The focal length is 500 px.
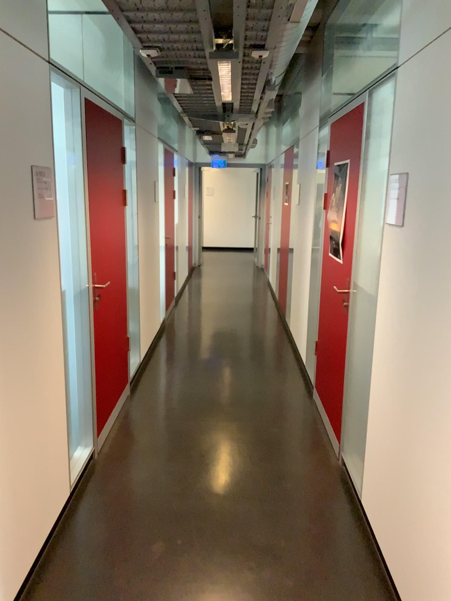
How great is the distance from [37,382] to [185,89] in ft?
7.94

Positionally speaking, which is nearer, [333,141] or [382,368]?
[382,368]

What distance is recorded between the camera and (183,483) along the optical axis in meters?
2.82

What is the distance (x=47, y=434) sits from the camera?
2.20 m

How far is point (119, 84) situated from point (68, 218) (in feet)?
5.74

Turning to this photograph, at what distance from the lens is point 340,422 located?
3.09 metres

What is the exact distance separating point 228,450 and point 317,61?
10.8 feet

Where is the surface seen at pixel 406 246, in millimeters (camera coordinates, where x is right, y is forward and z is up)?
(705, 1950, 184)

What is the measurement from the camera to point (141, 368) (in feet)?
14.9

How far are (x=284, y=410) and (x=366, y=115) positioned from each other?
7.02 feet

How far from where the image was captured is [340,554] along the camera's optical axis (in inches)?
90.3

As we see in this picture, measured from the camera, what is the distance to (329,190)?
3.29 metres

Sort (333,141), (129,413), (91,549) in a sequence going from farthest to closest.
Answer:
(129,413) > (333,141) > (91,549)

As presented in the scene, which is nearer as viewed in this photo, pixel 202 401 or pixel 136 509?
pixel 136 509

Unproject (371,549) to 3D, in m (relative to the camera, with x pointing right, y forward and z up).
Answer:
(0.67, 2.29, -1.16)

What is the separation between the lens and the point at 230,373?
449 cm

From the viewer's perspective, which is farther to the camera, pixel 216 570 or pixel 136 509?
pixel 136 509

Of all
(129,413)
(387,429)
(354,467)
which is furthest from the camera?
(129,413)

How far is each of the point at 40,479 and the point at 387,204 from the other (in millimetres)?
1899

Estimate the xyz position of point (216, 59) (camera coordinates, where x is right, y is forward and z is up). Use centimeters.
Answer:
(-4, 264, 124)

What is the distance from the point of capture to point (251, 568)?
7.21 feet

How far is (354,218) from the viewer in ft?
9.57

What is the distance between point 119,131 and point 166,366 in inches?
84.1
